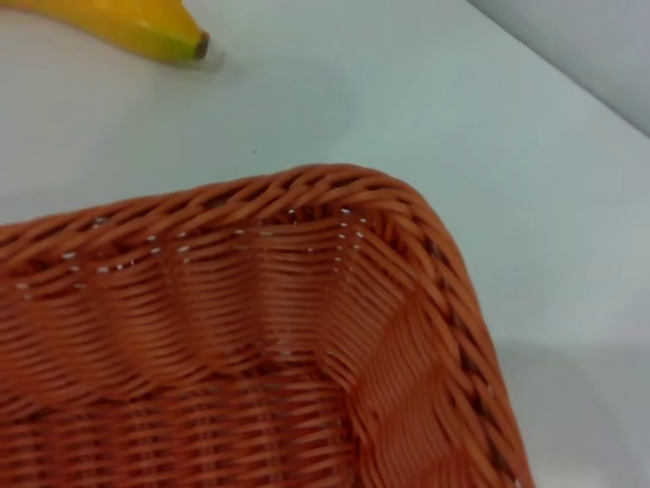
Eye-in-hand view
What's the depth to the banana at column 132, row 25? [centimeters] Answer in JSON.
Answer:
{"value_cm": 28.9}
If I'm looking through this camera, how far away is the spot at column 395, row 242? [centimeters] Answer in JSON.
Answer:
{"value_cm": 20.5}
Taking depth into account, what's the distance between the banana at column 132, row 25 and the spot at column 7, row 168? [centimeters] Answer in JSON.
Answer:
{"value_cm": 8.7}
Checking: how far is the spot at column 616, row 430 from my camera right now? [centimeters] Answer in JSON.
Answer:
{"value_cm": 26.0}
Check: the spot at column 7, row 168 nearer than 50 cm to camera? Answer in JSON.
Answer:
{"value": true}
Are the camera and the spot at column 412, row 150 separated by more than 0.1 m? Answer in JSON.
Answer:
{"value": true}
